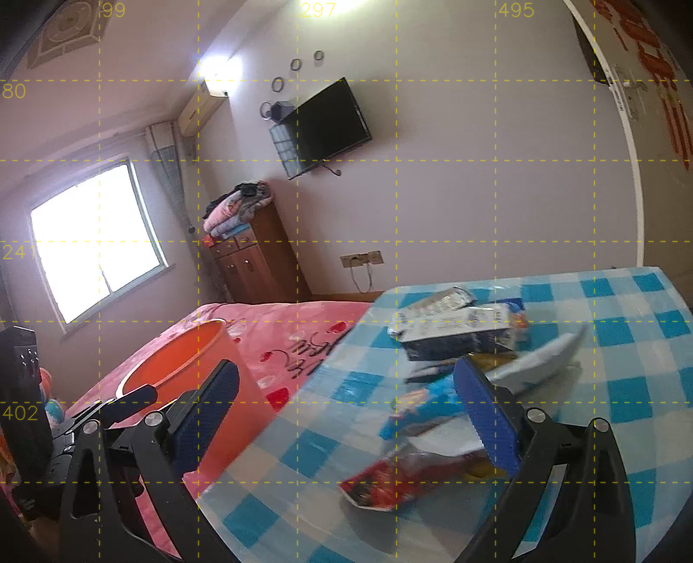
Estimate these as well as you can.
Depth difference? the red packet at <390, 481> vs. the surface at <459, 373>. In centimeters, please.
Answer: 6.7
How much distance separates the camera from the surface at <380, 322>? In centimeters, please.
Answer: 47.6
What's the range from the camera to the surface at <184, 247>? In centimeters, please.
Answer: 248.8
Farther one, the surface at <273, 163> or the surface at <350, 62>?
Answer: surface at <273, 163>
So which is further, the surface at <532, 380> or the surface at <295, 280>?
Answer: surface at <295, 280>
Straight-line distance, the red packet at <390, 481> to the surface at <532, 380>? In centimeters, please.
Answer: 13.5
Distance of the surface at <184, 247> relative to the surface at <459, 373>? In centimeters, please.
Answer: 304.1
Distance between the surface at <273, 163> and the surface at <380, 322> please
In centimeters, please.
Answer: 188.2
